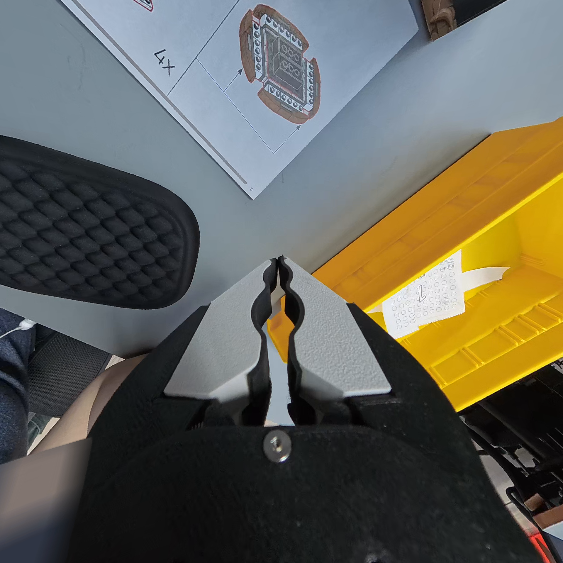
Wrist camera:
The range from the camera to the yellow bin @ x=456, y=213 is 178 millimetres.
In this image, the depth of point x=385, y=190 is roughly 234 millimetres.
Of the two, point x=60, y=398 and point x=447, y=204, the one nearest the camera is point x=447, y=204.
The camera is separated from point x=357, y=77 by 186 millimetres.
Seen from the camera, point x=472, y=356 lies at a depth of 279 millimetres.
